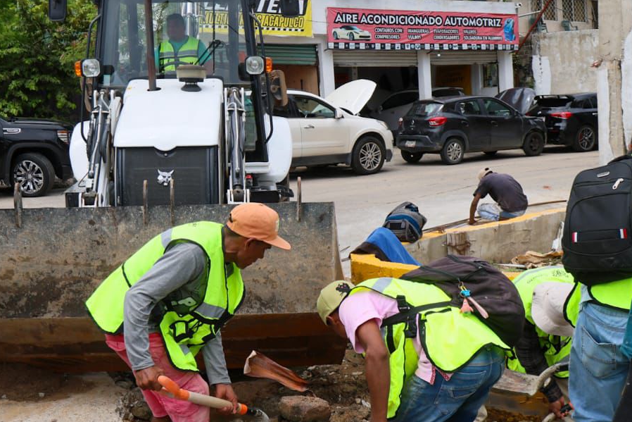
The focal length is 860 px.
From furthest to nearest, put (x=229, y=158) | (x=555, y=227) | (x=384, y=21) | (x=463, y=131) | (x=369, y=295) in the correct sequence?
1. (x=384, y=21)
2. (x=463, y=131)
3. (x=555, y=227)
4. (x=229, y=158)
5. (x=369, y=295)

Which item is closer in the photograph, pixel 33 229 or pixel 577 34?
pixel 33 229

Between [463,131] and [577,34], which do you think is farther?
[577,34]

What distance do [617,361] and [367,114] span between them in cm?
2255

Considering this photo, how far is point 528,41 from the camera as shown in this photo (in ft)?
91.5

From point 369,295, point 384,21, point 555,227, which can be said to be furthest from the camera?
point 384,21

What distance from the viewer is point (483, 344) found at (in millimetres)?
3275

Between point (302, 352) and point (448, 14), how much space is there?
21.0 m

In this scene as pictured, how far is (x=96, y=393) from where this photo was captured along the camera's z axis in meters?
5.08

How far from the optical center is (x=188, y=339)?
3.69 metres

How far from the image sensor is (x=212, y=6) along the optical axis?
23.9 feet

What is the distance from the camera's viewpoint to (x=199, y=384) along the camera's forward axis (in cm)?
374

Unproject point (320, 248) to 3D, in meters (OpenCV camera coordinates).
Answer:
(0.02, 0.23, 5.22)

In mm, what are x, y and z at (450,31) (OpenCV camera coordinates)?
(3805, -5124, 24832)

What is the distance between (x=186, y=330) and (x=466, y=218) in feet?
26.1

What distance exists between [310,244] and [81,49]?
13774mm

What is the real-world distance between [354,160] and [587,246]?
518 inches

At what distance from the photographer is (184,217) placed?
5.20 meters

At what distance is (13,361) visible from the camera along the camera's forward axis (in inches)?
193

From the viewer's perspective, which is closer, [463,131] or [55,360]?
[55,360]

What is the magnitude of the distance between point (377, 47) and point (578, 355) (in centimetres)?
2052

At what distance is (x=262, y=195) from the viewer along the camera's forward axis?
6.46 m

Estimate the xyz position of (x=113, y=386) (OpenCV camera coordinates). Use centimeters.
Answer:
(-125, 108, 520)
